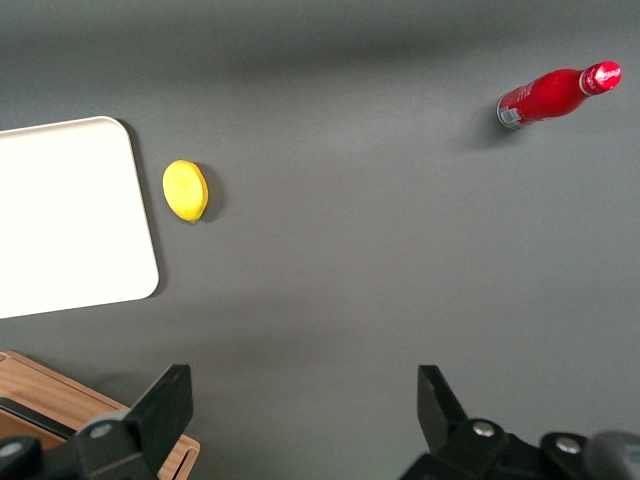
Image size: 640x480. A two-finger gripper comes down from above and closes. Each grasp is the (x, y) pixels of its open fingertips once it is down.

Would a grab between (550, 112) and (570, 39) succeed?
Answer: No

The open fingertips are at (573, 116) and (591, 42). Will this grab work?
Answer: Yes

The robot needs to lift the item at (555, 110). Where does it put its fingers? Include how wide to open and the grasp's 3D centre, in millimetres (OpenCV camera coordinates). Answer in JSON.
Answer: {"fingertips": [[583, 114], [588, 48]], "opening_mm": 62, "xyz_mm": [260, -157, 379]}

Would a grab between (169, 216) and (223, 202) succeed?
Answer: Yes

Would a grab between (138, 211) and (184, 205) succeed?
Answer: No

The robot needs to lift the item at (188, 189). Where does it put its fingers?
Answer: [[165, 200], [216, 176]]

